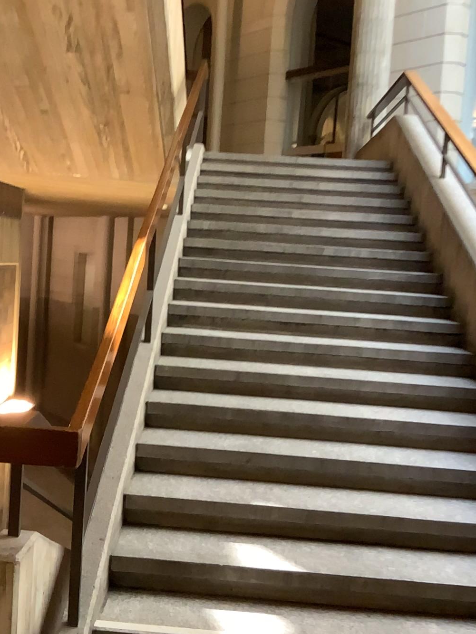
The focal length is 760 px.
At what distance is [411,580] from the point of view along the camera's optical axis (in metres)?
3.26

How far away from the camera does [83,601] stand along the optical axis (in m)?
3.00

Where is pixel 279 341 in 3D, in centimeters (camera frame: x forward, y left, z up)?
(477, -26, -16)

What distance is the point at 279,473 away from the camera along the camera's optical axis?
12.5 ft

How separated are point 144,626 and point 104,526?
0.49 metres

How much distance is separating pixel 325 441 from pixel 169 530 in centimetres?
100

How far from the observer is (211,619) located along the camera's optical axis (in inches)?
119

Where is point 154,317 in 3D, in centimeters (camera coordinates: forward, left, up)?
(420, 46, 0)

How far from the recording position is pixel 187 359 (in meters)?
4.55

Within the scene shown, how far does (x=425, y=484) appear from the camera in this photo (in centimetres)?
381

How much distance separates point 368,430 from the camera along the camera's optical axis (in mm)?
4096

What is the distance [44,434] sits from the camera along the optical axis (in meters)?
2.54

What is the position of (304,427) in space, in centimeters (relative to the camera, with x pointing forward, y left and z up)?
(408, -35, -59)

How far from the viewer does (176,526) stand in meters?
3.48
